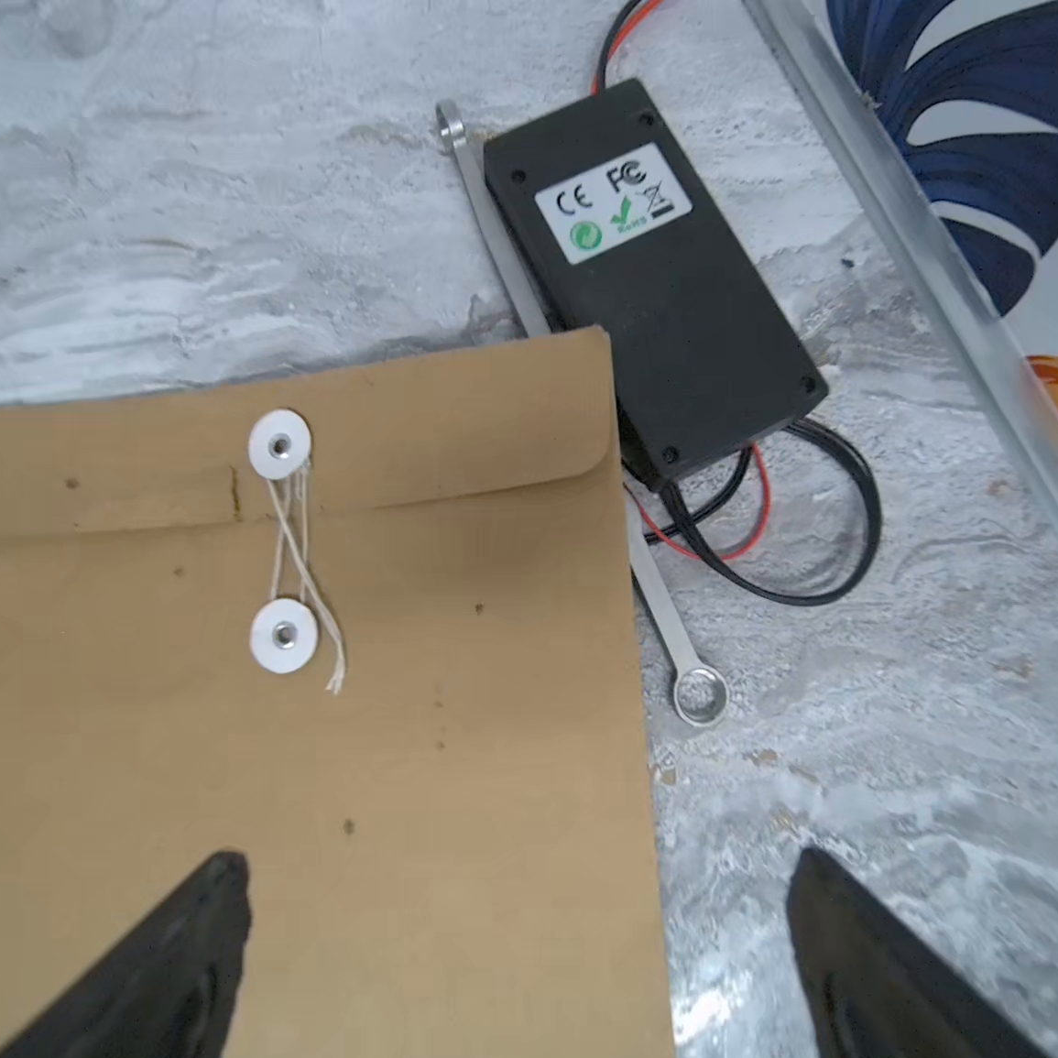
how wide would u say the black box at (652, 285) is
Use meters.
0.075 m

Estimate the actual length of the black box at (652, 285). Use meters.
0.143 m

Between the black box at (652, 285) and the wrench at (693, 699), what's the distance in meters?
0.141 m

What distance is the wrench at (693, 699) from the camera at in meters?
0.219 m

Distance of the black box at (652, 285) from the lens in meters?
0.226 m

